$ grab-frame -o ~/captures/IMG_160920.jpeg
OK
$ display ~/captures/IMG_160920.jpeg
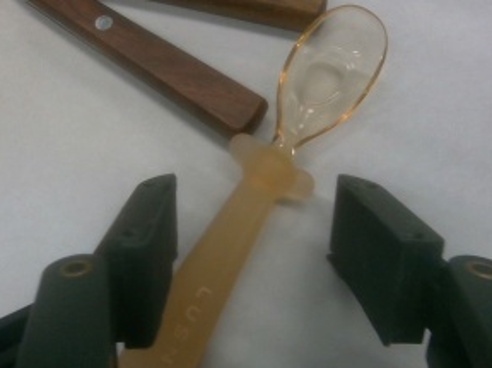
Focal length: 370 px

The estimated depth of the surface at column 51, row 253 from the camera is 10.9 centimeters.
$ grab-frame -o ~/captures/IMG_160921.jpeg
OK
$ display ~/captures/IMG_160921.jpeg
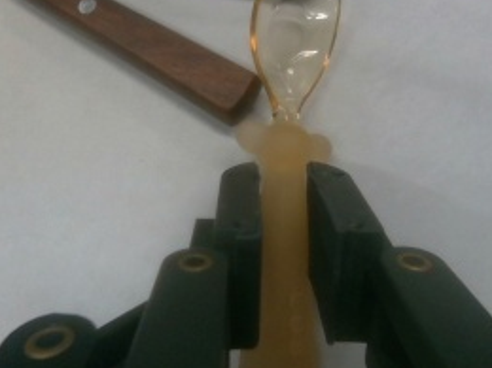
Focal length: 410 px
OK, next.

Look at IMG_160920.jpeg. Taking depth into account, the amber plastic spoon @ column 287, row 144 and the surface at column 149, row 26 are 6.8 centimeters apart.
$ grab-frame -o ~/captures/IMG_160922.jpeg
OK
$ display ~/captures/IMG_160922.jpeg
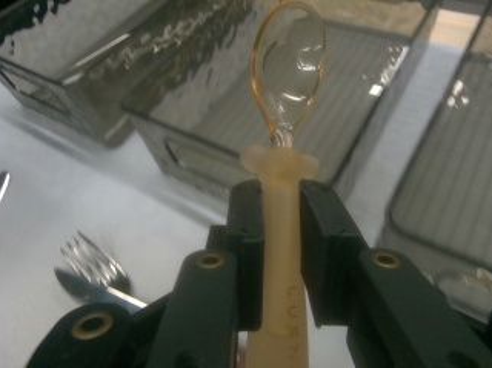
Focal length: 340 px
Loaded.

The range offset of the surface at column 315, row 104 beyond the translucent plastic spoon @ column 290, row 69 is 19.2 centimeters.
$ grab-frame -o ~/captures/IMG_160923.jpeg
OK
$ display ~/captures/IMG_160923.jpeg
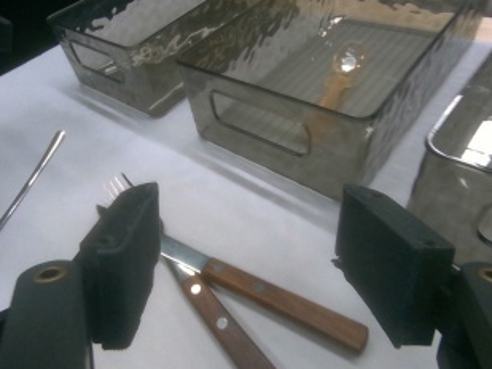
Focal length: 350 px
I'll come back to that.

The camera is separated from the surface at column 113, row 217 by 7.8 centimeters.
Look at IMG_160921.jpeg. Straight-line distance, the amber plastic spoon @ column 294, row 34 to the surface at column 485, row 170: 6.4 centimeters.
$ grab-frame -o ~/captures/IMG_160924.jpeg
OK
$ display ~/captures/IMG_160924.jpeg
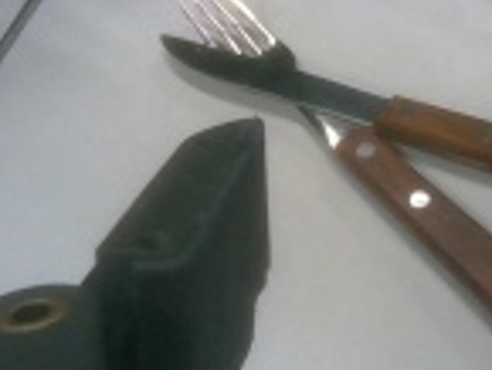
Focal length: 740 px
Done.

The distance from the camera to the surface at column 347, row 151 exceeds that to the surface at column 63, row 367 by 16.4 centimeters.
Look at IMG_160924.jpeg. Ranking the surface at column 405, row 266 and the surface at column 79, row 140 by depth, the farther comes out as the surface at column 79, row 140.
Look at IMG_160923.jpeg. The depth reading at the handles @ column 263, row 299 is 19.7 centimeters.
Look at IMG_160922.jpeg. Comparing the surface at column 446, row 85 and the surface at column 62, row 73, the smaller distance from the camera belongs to the surface at column 446, row 85.
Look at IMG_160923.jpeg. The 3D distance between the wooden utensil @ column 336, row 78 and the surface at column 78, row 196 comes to 25.3 centimeters.
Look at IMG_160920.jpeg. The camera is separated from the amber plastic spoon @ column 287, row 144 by 11.3 centimeters.
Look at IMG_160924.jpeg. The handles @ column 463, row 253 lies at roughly 19.1 centimeters from the camera.
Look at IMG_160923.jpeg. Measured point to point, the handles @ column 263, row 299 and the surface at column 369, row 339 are 5.8 centimeters apart.
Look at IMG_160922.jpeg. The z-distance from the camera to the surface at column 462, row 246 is 21.7 centimeters.
